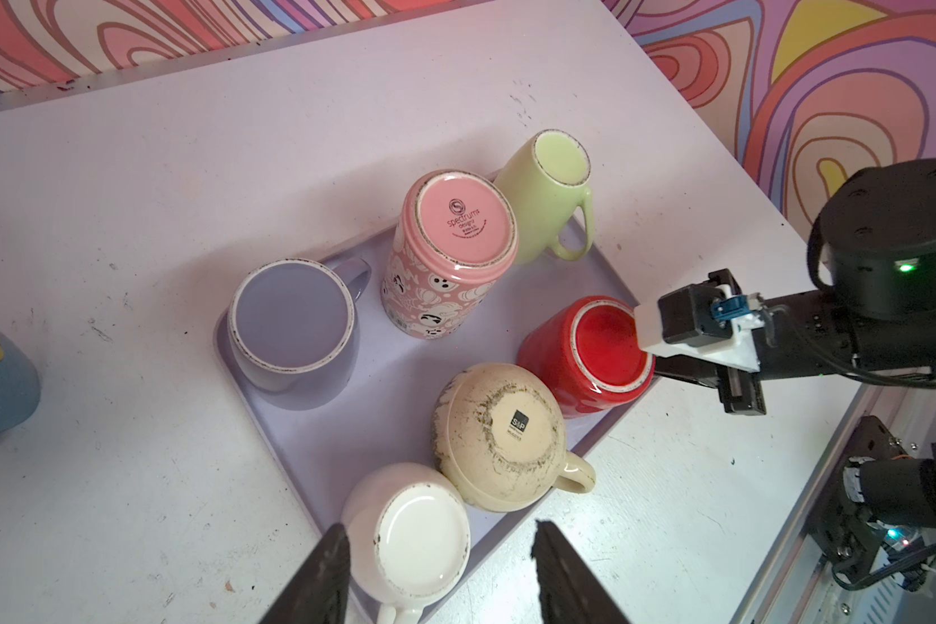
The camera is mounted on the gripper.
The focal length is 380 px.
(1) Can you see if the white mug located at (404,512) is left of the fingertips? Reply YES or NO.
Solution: YES
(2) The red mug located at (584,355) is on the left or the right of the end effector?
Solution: right
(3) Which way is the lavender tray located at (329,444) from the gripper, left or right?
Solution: left
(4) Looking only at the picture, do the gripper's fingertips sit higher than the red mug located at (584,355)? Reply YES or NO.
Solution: NO
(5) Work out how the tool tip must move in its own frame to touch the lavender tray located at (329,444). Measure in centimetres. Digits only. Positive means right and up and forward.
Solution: [-8.7, -12.0, 16.9]
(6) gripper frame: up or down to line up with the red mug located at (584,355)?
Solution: down
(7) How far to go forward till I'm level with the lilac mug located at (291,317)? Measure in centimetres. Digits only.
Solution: 15.7
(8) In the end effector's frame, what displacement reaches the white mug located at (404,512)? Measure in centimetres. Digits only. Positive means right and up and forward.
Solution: [-1.9, -8.4, 7.9]
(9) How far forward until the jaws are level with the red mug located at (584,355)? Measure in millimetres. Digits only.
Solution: 185
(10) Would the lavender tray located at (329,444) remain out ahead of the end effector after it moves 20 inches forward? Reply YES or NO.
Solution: NO
